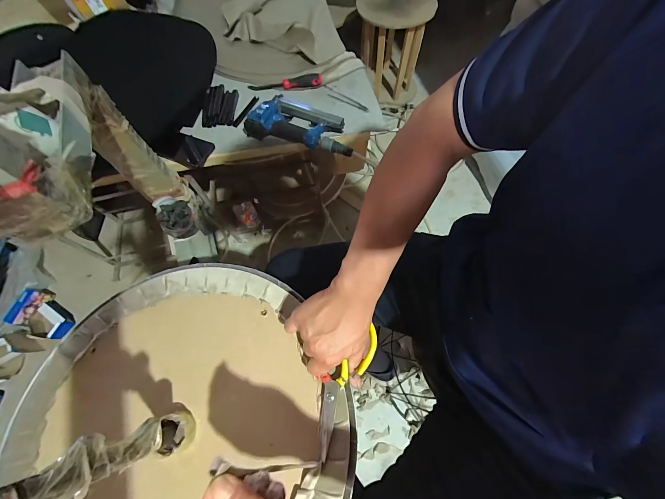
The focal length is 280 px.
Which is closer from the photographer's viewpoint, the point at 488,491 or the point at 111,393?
the point at 488,491

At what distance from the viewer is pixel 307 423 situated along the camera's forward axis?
388mm

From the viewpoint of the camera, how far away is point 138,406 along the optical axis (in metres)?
0.404

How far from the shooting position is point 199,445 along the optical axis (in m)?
0.387

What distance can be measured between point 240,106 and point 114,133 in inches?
13.75

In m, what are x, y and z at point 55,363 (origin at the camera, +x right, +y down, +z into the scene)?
(-0.417, 0.172, 0.425)

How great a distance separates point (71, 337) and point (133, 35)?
0.978m

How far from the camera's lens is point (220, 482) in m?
0.218

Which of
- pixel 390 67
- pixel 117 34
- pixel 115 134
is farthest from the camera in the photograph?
pixel 390 67

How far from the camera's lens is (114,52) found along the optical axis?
0.942 meters

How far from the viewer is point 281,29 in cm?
83.7

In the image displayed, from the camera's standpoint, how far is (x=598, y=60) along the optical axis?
199 mm

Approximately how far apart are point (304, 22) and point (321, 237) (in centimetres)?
72.2

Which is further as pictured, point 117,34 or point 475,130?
point 117,34

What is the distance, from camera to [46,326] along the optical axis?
3.347 ft

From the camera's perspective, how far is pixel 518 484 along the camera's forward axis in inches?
13.67

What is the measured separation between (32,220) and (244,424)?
337 millimetres

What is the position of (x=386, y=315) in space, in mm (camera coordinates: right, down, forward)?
(100, 124, 524)

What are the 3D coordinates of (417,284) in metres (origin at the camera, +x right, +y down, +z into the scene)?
(0.144, 0.059, 0.480)

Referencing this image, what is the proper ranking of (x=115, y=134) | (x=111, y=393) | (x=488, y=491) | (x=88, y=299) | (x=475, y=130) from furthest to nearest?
(x=88, y=299) > (x=115, y=134) > (x=111, y=393) > (x=488, y=491) > (x=475, y=130)

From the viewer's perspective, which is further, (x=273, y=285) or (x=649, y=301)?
(x=273, y=285)

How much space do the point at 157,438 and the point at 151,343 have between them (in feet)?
0.530

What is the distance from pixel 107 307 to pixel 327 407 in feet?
1.288
